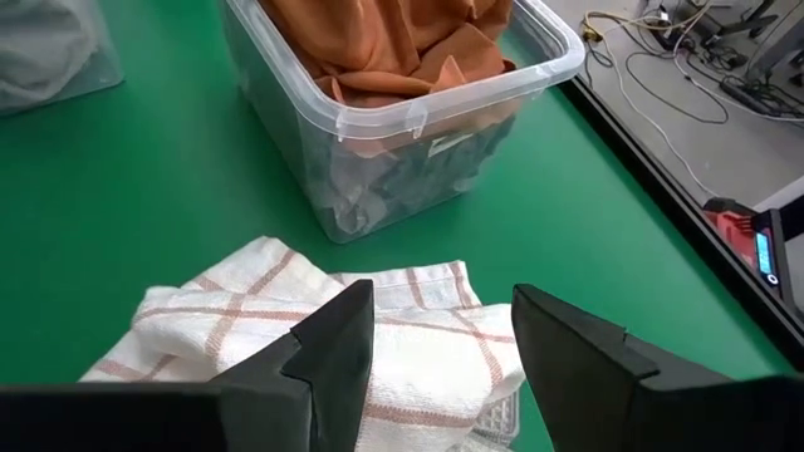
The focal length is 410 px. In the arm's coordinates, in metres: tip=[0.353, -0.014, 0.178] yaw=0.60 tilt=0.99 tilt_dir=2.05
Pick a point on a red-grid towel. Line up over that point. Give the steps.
Red-grid towel: at (415, 333)
Where the gripper would land: (395, 384)
Error right in the image ≈ 0.011 m
Error up in the image ≈ 0.029 m
Image right, in the arm's axes = (cos(yaw), sin(yaw)) = (cos(0.60), sin(0.60)) = (0.825, 0.565)
Image up, in the arm's axes = (-sin(yaw), cos(yaw)) = (-0.565, 0.825)
Move = error right × image right + error up × image up = 0.011 × (0.825, 0.565) + 0.029 × (-0.565, 0.825) = (-0.007, 0.030) m
Target = tip + move = (0.353, -0.014) + (-0.007, 0.030) = (0.346, 0.016) m
Distance to move = √((-0.007)² + 0.030²) = 0.031 m
Lined up before the move (within 0.02 m)? 0.031 ≥ 0.02, so no
